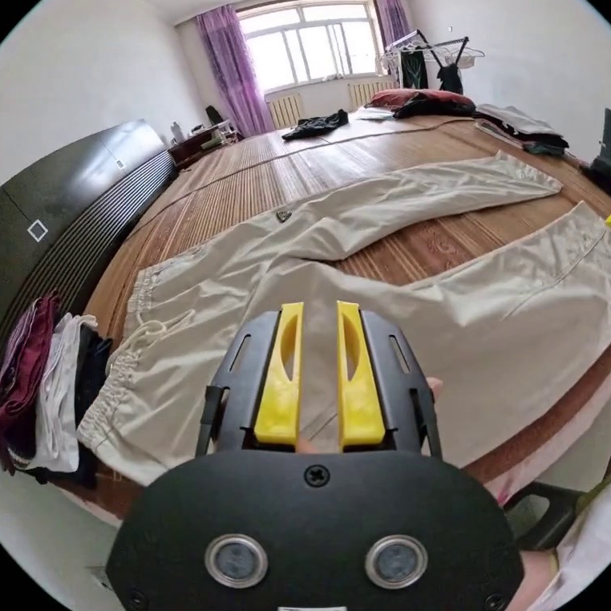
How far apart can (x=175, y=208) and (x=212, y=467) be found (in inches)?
49.97

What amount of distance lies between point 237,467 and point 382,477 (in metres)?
0.037

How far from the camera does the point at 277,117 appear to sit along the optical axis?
3641 mm

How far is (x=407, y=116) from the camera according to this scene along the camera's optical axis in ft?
3.735

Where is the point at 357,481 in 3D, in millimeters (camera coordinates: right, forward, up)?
(12, 45, -43)

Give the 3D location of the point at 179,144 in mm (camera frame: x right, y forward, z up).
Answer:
(-1456, 1977, 1815)

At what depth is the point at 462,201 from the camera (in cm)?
40.5

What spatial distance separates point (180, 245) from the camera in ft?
2.288

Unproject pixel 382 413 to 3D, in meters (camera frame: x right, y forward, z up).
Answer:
(0.025, 0.068, -0.036)

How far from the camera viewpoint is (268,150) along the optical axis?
120.8 cm

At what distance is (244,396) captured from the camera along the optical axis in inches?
2.89

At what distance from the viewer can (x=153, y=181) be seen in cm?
157.1

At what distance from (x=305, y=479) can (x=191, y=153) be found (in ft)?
9.791

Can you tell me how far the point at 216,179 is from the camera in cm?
108.8

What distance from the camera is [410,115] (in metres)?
1.127

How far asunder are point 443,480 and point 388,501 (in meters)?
0.016

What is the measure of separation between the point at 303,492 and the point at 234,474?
0.70 inches

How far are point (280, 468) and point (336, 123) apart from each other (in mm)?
1793
